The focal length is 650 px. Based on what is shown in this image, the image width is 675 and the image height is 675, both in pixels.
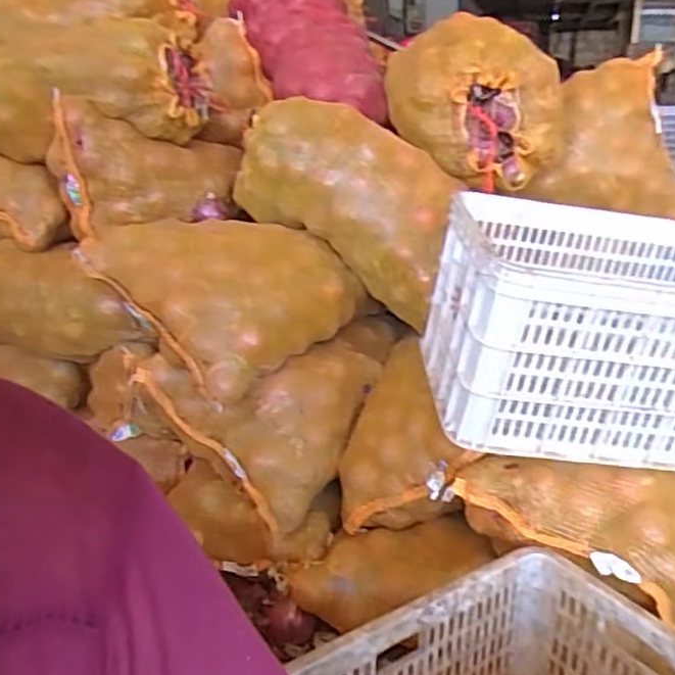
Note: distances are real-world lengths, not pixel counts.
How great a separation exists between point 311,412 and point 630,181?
2.760 ft

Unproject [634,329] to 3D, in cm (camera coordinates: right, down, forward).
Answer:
(38.4, -1.1, 83.9)

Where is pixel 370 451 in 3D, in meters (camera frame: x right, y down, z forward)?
(0.058, 0.204, 1.164)

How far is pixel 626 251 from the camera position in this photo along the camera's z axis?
44.54 inches

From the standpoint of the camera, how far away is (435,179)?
133.8 centimetres

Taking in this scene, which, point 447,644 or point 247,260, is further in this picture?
point 247,260

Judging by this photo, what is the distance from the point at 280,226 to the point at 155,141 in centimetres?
34.2

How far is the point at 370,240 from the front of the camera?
127.6 centimetres

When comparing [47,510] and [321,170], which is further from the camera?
[321,170]

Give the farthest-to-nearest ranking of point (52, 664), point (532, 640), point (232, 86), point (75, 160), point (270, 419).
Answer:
1. point (232, 86)
2. point (75, 160)
3. point (270, 419)
4. point (532, 640)
5. point (52, 664)

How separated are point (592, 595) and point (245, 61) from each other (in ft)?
4.59

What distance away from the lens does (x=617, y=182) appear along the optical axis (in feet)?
4.57

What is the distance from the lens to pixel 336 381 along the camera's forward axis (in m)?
1.26

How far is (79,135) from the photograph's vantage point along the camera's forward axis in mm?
1334

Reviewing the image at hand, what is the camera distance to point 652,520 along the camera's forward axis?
36.50 inches

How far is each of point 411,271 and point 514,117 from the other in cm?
35.6

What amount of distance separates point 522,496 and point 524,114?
2.406ft

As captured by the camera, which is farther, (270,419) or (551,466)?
(270,419)

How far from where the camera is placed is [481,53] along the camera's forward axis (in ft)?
4.11

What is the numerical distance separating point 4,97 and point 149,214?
39.1 cm

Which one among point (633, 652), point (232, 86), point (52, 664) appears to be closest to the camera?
point (52, 664)

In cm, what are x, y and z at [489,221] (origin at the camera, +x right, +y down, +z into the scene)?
(26.0, -19.9, 111.7)

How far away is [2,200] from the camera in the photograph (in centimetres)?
148.7
